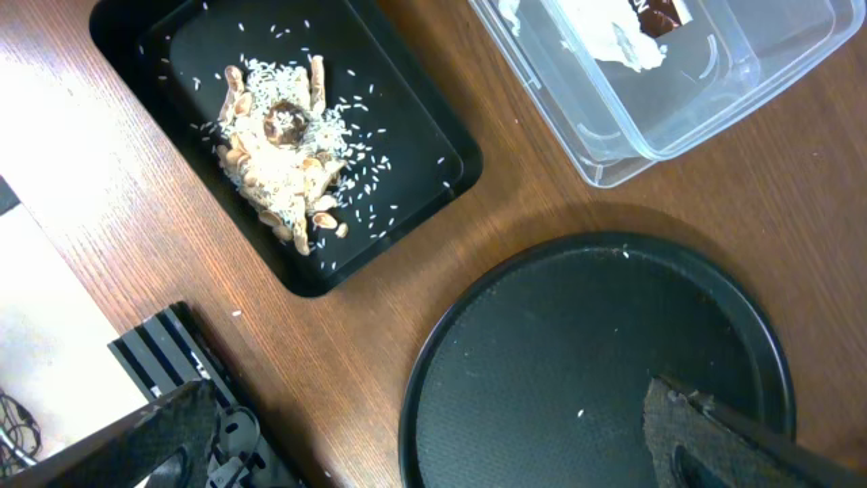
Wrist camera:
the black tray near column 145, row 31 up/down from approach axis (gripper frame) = 2.9 in up
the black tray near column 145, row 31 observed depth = 14.0 in
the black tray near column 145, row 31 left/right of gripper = left
